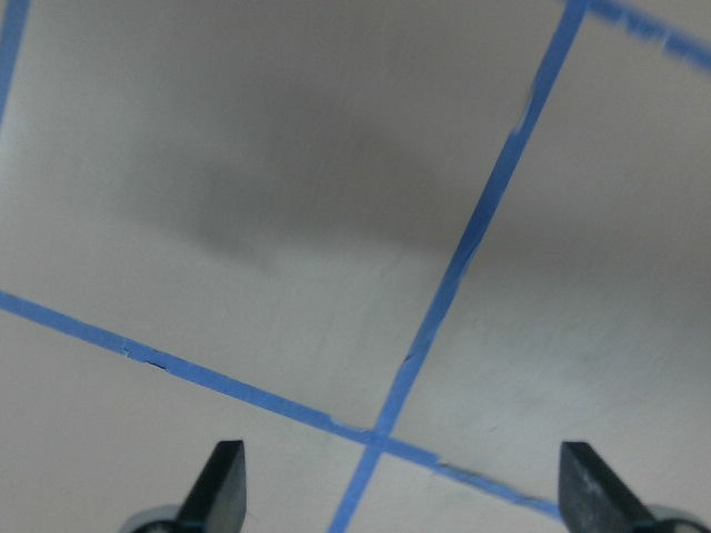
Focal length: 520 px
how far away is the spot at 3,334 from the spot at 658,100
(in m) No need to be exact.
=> Between the spot at 658,100 and the spot at 3,334, the distance is 0.39 m.
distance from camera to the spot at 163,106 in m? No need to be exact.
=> The depth of the spot at 163,106 is 0.28 m.
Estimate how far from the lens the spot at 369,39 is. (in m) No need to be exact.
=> Along the camera's viewing axis, the spot at 369,39 is 0.27 m out.
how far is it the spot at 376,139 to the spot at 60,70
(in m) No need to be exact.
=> A straight line from the spot at 376,139 to the spot at 60,70 would be 0.17 m long.
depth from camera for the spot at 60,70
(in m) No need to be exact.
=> The z-distance from the camera to the spot at 60,70 is 0.27 m.
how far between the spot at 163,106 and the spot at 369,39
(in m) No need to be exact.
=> The distance of the spot at 163,106 from the spot at 369,39 is about 0.12 m.
